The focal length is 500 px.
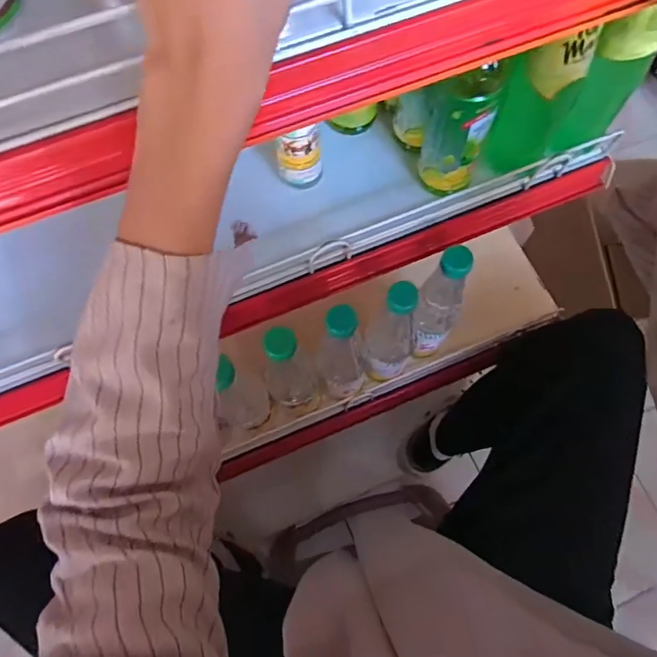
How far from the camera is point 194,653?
0.222 m

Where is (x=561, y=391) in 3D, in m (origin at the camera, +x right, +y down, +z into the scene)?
(0.261, 0.070, 0.560)

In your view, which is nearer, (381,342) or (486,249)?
(381,342)

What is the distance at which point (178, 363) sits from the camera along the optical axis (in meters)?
0.244

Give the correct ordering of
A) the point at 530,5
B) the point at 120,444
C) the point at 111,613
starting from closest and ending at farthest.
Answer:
the point at 111,613 → the point at 120,444 → the point at 530,5

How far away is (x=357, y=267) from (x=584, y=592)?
406 millimetres

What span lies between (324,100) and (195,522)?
0.838 feet

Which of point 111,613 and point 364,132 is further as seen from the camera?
point 364,132

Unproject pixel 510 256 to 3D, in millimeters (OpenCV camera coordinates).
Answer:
(268, -106, 740)

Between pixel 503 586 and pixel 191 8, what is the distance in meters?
0.357

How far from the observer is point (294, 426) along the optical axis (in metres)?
0.651

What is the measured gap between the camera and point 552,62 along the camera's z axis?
38.7cm

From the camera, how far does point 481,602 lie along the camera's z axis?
0.327 metres

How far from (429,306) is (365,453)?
2.013ft

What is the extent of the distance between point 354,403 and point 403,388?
0.238ft

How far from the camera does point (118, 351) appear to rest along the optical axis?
24.0cm

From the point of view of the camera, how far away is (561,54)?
0.380 metres

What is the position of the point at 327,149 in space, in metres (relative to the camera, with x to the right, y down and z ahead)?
(-0.001, -0.193, 0.541)

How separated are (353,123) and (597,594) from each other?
54.6cm

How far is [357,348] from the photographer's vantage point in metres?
0.599

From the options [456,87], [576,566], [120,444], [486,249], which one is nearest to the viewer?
[120,444]

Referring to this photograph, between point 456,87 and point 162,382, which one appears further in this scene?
point 456,87

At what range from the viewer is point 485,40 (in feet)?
0.928
